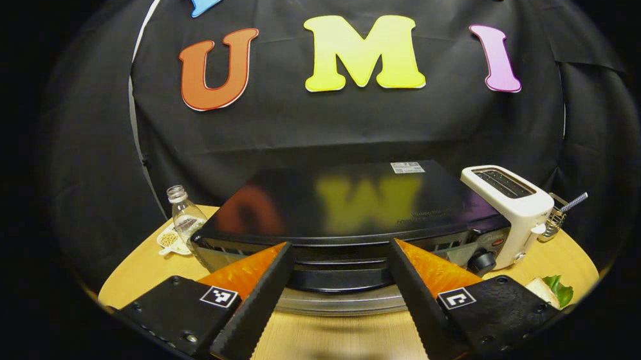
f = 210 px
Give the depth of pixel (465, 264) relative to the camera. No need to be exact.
6 inches

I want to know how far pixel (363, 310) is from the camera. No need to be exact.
7 inches

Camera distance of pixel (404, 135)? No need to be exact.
19 inches

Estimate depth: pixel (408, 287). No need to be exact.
4 inches

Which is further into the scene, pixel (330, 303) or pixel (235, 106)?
Pixel (235, 106)

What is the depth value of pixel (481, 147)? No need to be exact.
19 inches

